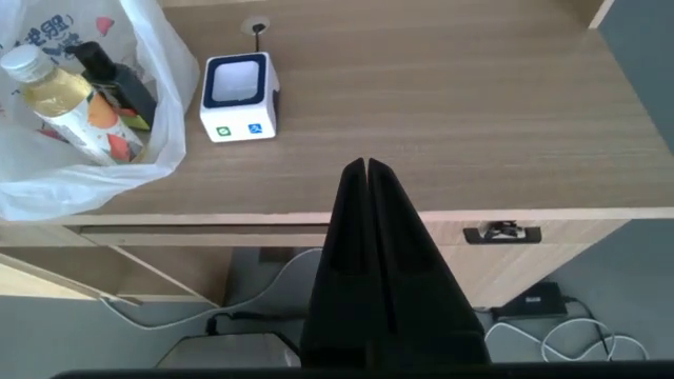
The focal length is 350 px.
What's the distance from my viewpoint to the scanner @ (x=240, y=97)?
471 mm.

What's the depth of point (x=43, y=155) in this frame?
445 mm.

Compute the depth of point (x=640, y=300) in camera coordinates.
1031 mm.

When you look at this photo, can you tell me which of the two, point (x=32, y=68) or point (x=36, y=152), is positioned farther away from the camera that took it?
Point (x=36, y=152).

